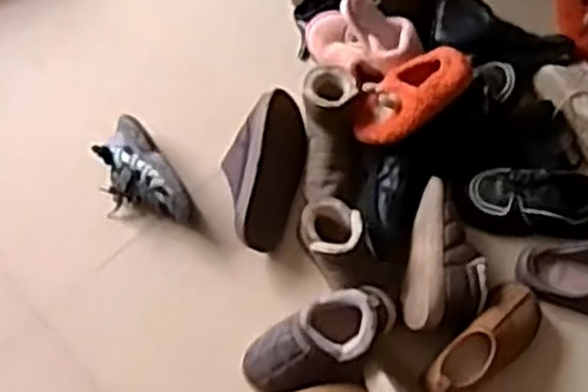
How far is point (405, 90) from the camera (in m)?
1.407
